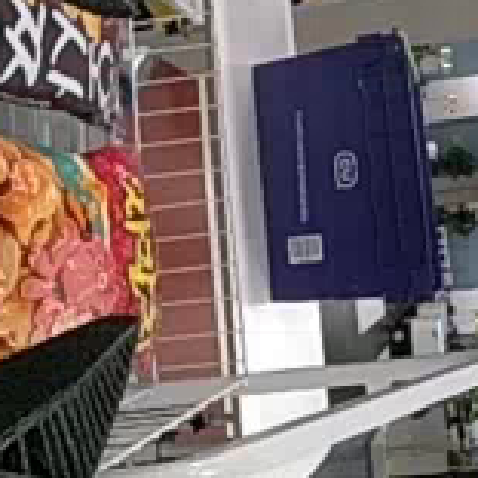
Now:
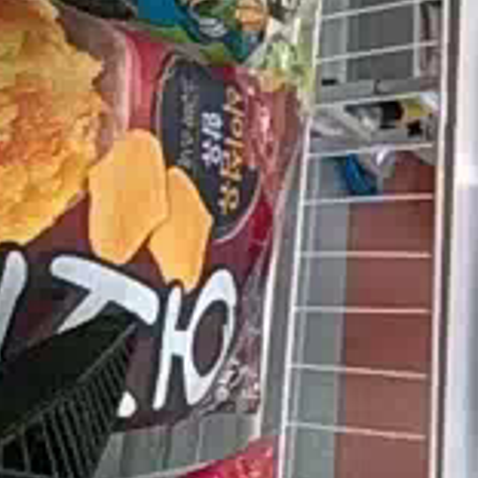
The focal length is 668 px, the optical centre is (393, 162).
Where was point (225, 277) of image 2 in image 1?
[109, 45]
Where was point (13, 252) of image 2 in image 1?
[31, 0]
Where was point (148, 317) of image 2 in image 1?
[76, 49]
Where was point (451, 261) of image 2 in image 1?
[219, 120]
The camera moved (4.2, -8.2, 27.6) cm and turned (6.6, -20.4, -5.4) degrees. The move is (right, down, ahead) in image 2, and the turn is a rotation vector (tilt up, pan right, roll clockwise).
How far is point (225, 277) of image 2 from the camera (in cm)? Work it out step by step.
Same point in image 1: (109, 45)
Lens distortion: small
Corrected for the turn = (109, 45) rotated by (-6.6, 20.4, 5.4) degrees = (372, 116)
Parallax in y = 116 - 277 = -161 px
Pixels from centre = 116 - 162 = -46 px
Depth = (focal length * move down - pixels from centre * move ahead) / parallax = (668 * (-8.2) - (-46) * 27.6) / (-161) = (-5477.6 - (-1269.6)) / (-161) = -4208 / (-161) = 26.1 cm
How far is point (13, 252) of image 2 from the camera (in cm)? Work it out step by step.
Same point in image 1: (31, 0)
Lens distortion: small
Corrected for the turn = (31, 0) rotated by (-6.6, 20.4, 5.4) degrees = (313, 75)
Parallax in x = 313 - 13 = 300 px
Pixels from centre = 313 - 393 = -80 px
Depth = (focal length * move right - pixels from centre * move ahead) / parallax = (668 * 4.2 - (-80) * 27.6) / 300 = (2805.6 - (-2208)) / 300 = 5013.6 / 300 = 16.7 cm
